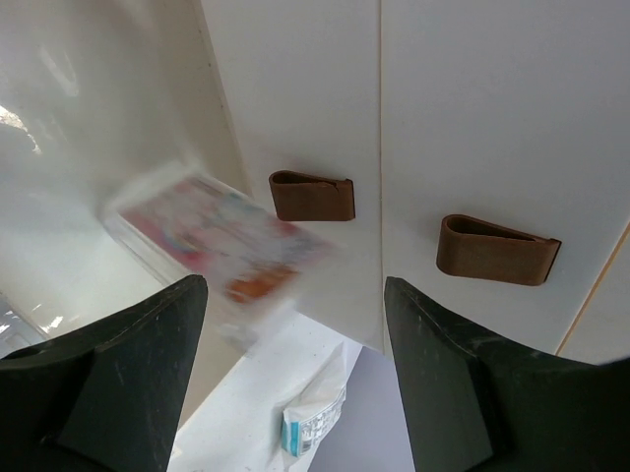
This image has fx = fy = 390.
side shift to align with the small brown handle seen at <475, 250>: right by 6.4 centimetres
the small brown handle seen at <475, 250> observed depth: 13.5 centimetres
